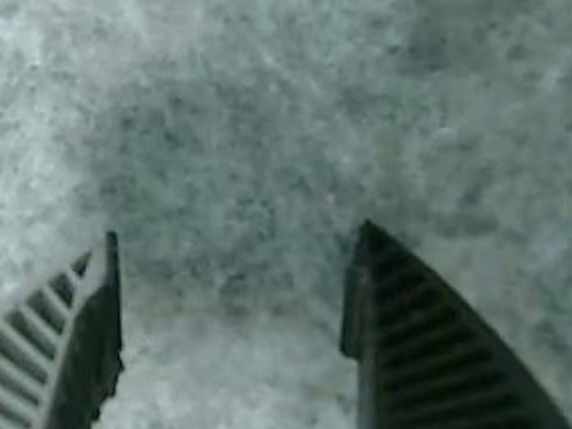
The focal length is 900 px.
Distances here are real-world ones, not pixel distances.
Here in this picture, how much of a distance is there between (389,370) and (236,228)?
3.3 centimetres

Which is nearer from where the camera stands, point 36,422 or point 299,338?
point 36,422

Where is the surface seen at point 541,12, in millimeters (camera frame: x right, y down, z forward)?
(32, -25, 114)

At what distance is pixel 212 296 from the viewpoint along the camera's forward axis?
124mm

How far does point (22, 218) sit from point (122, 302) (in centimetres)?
1.8

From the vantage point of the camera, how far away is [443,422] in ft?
0.296

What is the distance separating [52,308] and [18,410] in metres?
0.017

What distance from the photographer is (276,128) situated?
11.8 centimetres

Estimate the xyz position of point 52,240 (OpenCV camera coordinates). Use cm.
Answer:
(-3.2, 0.4, 12.3)

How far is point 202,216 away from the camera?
121 mm

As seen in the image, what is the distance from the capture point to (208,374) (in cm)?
12.6

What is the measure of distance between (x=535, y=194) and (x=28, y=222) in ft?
0.222

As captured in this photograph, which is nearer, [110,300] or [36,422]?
[36,422]

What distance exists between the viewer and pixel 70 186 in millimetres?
121

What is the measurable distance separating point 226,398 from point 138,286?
0.065 ft

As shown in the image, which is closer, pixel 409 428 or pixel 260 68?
pixel 409 428

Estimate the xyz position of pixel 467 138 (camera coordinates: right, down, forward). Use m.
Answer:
(0.023, -0.010, 0.118)

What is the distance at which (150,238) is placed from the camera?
0.122 m

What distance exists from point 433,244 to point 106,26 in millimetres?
52

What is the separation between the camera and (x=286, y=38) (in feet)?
0.378

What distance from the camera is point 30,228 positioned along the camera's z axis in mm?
123
